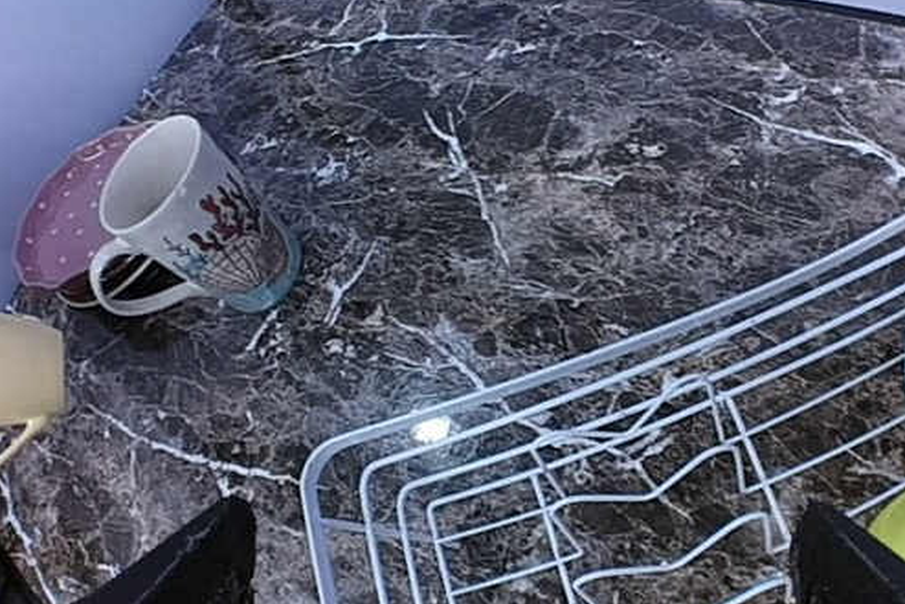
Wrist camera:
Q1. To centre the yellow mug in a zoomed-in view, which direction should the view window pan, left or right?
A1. left

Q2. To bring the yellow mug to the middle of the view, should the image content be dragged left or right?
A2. right

